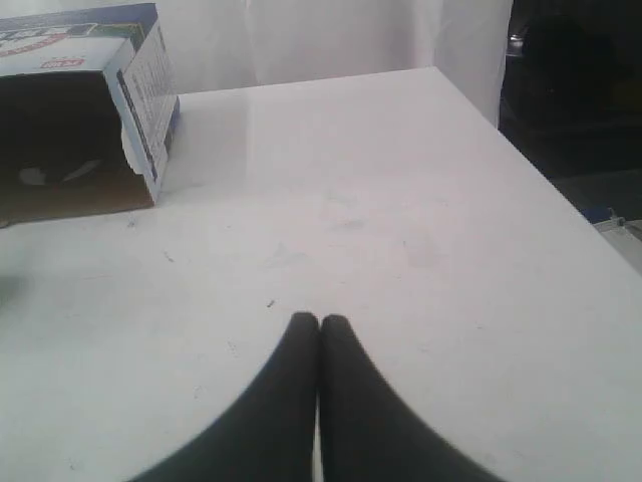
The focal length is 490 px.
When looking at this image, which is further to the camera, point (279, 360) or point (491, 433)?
point (491, 433)

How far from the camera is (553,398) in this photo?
0.271 m

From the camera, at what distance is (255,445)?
2.60 inches

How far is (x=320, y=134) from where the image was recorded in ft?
1.864

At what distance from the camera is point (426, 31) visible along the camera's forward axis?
76.6 cm

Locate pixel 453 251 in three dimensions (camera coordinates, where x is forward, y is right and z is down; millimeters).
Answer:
(379, 103, 24)

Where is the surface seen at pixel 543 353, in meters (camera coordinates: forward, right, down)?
(0.295, 0.132, 0.079)

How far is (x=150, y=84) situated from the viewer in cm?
52.5

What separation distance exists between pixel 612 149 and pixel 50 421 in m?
2.345

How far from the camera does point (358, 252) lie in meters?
0.386

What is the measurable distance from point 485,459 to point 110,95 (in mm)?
370

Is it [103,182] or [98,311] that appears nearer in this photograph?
[98,311]

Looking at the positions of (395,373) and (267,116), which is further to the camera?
(267,116)

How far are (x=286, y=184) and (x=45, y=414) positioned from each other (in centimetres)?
27.3

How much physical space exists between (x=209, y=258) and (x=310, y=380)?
31.7 cm

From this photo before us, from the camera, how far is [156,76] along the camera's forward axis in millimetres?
558

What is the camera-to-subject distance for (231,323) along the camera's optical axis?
334 millimetres
